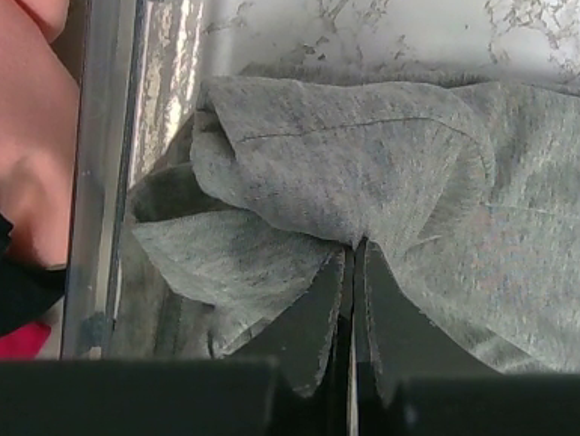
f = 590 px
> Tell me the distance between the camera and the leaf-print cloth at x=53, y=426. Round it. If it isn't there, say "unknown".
unknown
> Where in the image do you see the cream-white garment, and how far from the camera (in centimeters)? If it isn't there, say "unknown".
unknown
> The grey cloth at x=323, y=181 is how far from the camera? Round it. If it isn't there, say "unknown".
17 cm
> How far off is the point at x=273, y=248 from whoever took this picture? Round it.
18 cm
